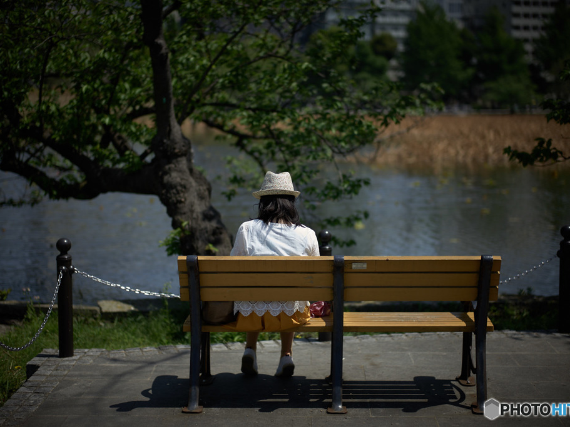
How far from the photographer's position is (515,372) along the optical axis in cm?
480

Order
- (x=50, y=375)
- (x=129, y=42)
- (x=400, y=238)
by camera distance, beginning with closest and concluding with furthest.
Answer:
(x=50, y=375), (x=129, y=42), (x=400, y=238)

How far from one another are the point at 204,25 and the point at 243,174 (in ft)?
9.33

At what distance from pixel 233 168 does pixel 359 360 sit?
5.18 m

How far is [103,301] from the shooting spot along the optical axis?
288 inches

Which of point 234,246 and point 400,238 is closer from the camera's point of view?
point 234,246

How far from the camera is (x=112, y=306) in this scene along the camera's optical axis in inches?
283

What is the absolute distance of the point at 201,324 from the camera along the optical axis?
4.22 m

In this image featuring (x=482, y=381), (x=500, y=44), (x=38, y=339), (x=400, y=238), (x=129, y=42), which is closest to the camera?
(x=482, y=381)

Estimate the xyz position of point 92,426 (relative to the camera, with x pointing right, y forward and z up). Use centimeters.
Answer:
(-122, 389, -135)

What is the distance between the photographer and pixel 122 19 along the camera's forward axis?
24.2 feet

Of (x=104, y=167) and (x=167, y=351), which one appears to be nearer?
(x=167, y=351)

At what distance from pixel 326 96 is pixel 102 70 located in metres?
3.61

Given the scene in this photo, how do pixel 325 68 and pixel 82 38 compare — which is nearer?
pixel 82 38

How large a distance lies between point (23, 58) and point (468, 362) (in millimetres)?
5862

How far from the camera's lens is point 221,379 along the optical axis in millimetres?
4749

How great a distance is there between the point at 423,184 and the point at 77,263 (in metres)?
12.8

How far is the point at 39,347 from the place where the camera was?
5964 millimetres

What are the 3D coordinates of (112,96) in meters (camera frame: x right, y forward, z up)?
(-2.20, 7.80, 1.49)

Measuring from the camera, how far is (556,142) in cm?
1499

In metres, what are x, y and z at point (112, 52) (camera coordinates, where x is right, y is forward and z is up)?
(-2.16, 7.66, 2.02)

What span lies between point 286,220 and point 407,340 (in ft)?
6.99

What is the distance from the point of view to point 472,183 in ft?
65.7
